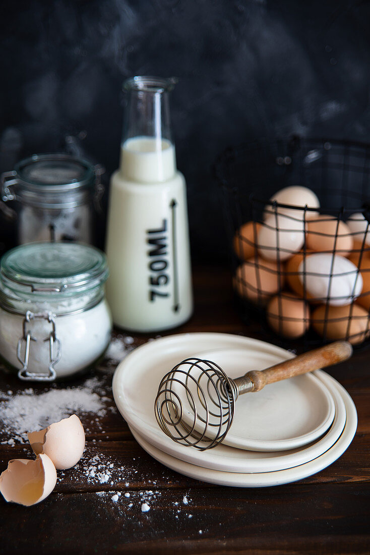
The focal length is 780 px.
Question: Which one's longer overall, the metal wire clasp at column 27, row 342 or the stacked plate at column 259, row 421?
Answer: the stacked plate

Question: how long the glass jar lid at column 55, row 173 in real life
Roughly is fine.
Answer: ~8 cm

Question: What's the actual width across the glass milk bottle? Roughly is fine.
Answer: ~8 cm

Question: How far does the camera sit from the glass milk bottle? Roughly is fine.
Answer: ~79 cm

Question: What's the straight distance from the glass milk bottle at column 148, row 216 over to the metal wire clasp at column 27, row 342? Roughly is fine.
Answer: ~18 cm

Question: What size is the glass milk bottle along its longest edge? Roughly is fine.
Answer: ~26 cm

Question: How much jaw opening does the spiral dough whisk require? Roughly is fine.
Answer: ~6 cm

